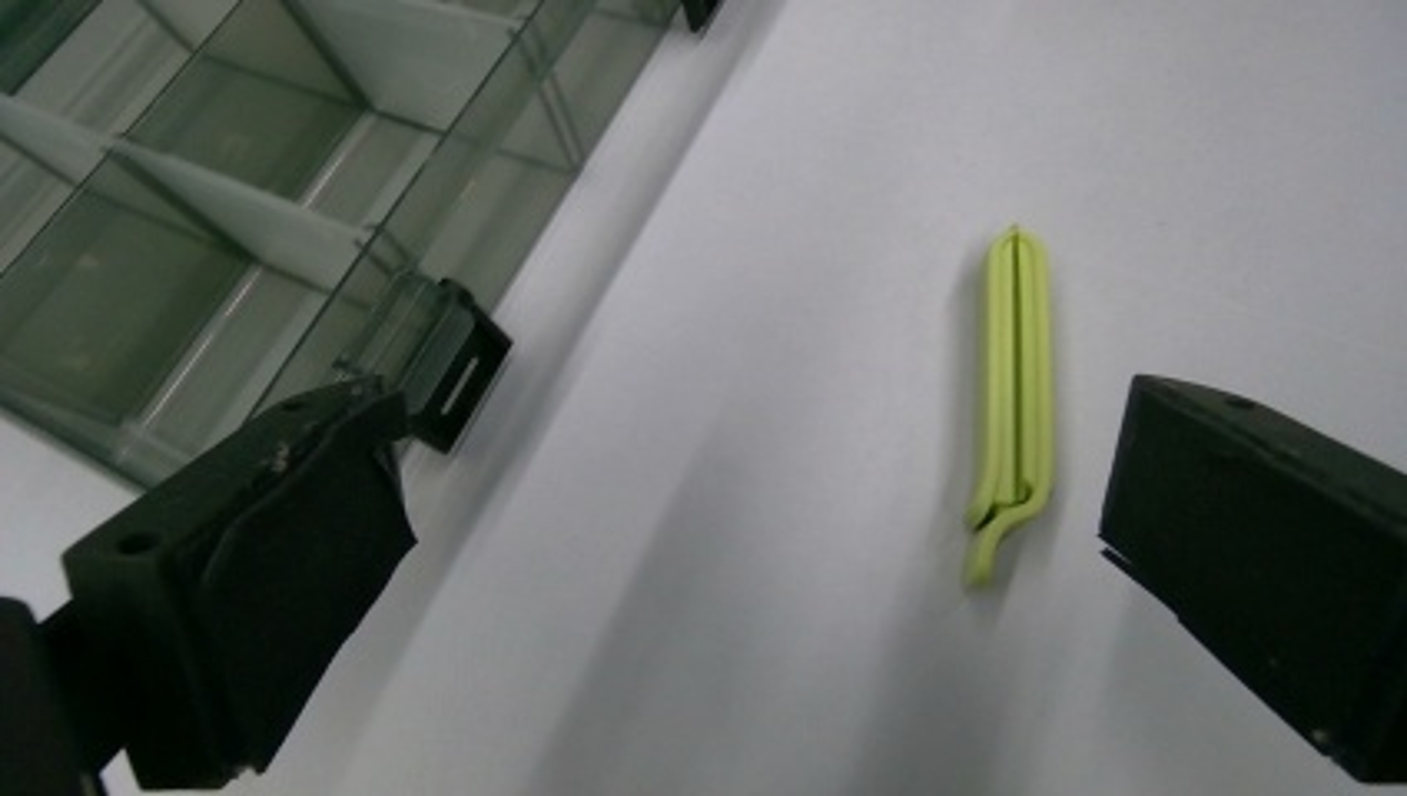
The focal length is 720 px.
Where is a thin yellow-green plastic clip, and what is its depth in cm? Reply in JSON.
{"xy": [1017, 386], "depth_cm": 12.7}
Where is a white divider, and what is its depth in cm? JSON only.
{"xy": [416, 51], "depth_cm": 15.1}
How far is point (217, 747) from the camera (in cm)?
6.0
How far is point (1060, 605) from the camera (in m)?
0.123
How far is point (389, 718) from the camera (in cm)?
13.0
